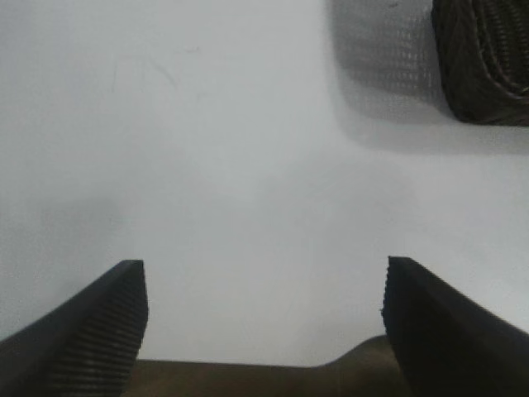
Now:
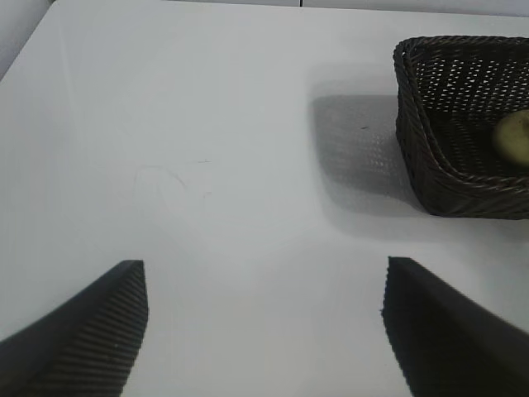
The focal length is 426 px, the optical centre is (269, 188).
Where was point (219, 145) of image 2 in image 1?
[214, 27]
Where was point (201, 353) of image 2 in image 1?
[198, 278]
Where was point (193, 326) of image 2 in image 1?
[188, 248]
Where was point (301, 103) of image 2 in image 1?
out of view
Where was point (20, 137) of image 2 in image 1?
out of view
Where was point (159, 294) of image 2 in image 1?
[150, 212]
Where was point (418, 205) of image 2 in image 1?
[448, 110]
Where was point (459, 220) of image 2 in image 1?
[493, 129]
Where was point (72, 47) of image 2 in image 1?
out of view
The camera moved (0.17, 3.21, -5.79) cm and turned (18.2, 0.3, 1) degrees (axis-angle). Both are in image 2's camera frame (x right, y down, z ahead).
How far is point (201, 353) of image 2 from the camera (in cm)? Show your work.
Match in image 1: (198, 278)
Lens distortion: small
Without the rotation = (198, 278) rotated by (-18.2, -0.3, -1) degrees = (189, 437)
Parallax in y = 437 - 353 = 84 px
Pixels from centre = 437 - 188 = 249 px
Depth = (focal length * move down - pixels from centre * move ahead) / parallax = (426 * 3.21 - 249 * (-5.79)) / 84 = (1367.46 - (-1441.71)) / 84 = 2809.17 / 84 = 33.4 cm
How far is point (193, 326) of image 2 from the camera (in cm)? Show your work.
Match in image 1: (188, 248)
Lens distortion: small
Without the rotation = (188, 248) rotated by (-18.2, -0.3, -1) degrees = (180, 400)
Parallax in y = 400 - 326 = 74 px
Pixels from centre = 400 - 188 = 212 px
Depth = (focal length * move down - pixels from centre * move ahead) / parallax = (426 * 3.21 - 212 * (-5.79)) / 74 = (1367.46 - (-1227.48)) / 74 = 2594.94 / 74 = 35.1 cm
